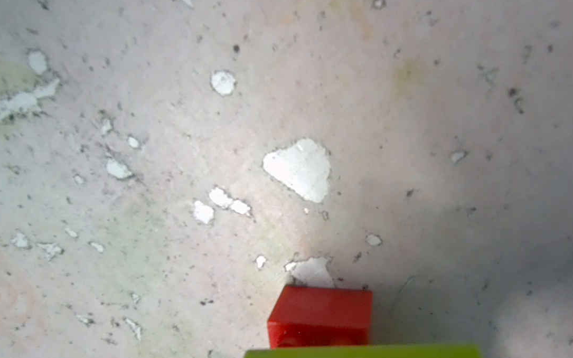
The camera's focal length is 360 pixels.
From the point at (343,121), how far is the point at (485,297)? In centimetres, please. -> 7.2 cm
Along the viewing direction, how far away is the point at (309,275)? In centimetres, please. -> 12.4 cm
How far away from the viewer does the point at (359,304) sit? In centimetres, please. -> 11.3 cm
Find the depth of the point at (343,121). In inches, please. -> 4.2 in
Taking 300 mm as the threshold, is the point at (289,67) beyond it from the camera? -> nope
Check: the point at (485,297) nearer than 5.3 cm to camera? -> nope
